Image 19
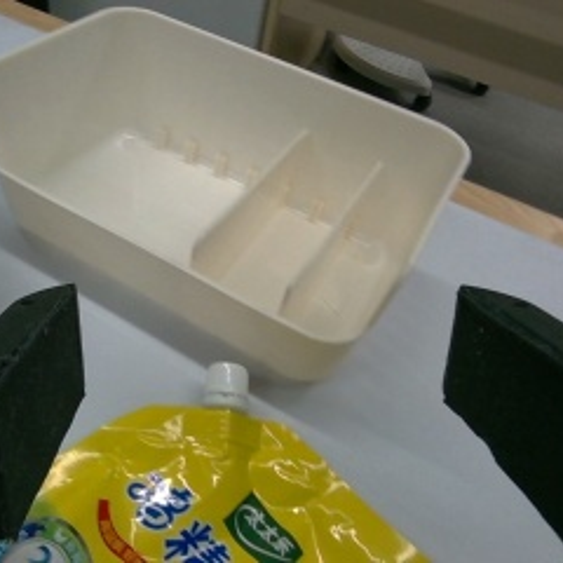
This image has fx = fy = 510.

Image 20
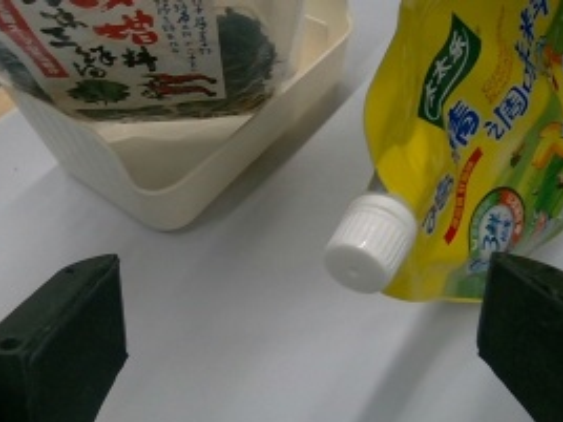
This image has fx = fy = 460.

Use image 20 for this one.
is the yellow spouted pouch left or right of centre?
right
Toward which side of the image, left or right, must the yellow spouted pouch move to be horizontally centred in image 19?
right
